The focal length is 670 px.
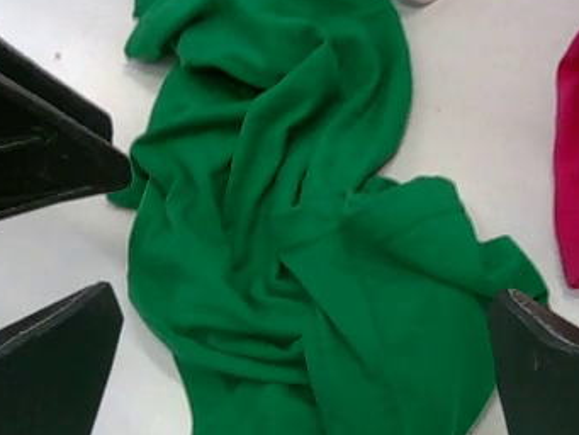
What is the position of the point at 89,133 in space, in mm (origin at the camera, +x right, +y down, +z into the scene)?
(-71, -30, 240)

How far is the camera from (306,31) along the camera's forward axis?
395 millimetres

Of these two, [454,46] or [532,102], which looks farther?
[454,46]

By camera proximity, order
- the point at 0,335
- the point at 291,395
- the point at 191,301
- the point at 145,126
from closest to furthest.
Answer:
the point at 0,335 < the point at 291,395 < the point at 191,301 < the point at 145,126

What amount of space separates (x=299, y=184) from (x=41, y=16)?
0.332 metres

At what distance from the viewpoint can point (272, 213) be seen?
37.4 cm

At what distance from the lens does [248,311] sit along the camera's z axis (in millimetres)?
345

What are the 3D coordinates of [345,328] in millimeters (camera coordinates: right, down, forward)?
(26, 52, 309)

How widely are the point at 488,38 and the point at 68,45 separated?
334 mm

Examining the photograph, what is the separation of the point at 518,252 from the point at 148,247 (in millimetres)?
200

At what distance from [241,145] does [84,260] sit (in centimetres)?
13.6

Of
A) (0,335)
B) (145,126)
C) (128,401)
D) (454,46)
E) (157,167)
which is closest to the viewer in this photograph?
(0,335)

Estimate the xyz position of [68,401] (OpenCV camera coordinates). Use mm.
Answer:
(-41, 35, 126)

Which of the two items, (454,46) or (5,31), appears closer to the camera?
(454,46)

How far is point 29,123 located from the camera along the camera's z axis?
22.8 centimetres

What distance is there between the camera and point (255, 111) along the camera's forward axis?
15.19 inches

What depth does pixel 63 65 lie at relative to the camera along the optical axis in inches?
21.32

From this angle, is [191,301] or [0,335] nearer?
[0,335]

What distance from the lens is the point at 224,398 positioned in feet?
1.140

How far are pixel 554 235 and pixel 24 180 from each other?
26.0 centimetres

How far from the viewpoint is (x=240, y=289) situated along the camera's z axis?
0.361 metres

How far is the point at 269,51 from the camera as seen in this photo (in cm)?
39.7

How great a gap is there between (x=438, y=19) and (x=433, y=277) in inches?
8.60
